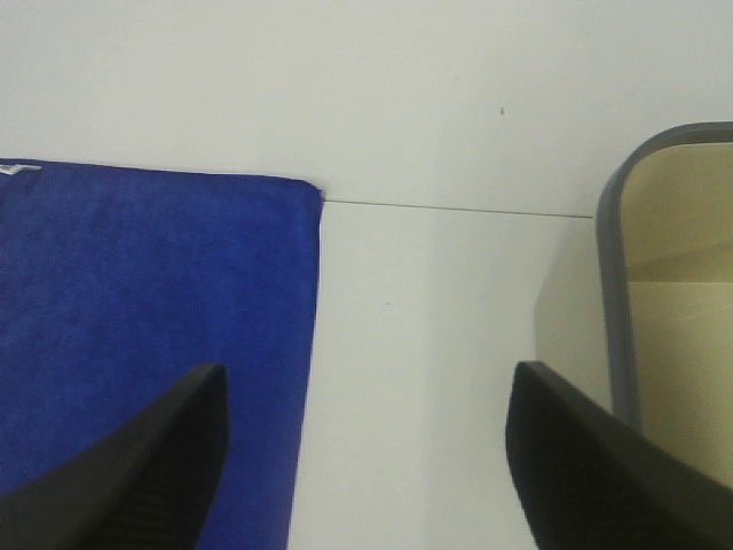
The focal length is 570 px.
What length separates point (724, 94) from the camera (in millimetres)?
502

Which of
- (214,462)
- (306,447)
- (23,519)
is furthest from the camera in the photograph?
(306,447)

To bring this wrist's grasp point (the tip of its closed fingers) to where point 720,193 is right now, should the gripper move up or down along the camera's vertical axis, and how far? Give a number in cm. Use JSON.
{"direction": "up", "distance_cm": 6.7}

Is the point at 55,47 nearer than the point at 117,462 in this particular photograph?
No

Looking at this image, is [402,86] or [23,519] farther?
[402,86]

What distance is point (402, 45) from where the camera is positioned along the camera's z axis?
53.4cm

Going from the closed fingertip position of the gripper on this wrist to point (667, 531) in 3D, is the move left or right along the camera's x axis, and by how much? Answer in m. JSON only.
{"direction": "right", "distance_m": 0.034}

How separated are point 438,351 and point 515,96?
9.43 inches

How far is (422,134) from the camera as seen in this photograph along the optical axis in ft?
1.67

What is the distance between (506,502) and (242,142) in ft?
1.19

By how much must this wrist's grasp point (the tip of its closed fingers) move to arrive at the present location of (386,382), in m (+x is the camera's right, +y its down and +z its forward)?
(0.015, 0.068, 0.327)

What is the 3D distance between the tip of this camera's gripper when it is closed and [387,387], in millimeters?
334

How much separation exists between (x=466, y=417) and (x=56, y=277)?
35.0 centimetres

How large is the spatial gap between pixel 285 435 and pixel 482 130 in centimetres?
30.6

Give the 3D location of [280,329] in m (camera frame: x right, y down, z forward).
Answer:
(-0.069, 0.059, 0.458)

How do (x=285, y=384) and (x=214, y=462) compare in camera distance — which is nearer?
(x=214, y=462)

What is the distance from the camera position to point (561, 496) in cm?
9.7

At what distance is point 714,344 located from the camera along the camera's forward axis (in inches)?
17.02

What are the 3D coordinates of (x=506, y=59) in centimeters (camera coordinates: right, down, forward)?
(12.8, -17.9, 52.7)

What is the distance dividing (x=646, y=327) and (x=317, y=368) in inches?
9.93

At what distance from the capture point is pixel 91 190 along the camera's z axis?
497 mm

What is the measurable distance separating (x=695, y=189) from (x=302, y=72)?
34.3 centimetres

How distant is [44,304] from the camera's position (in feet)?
1.54

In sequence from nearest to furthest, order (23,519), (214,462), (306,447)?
1. (23,519)
2. (214,462)
3. (306,447)

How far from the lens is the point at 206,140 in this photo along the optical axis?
51.2cm

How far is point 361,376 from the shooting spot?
17.70 inches

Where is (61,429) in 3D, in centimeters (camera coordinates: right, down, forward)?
(-23.3, 13.3, 44.1)
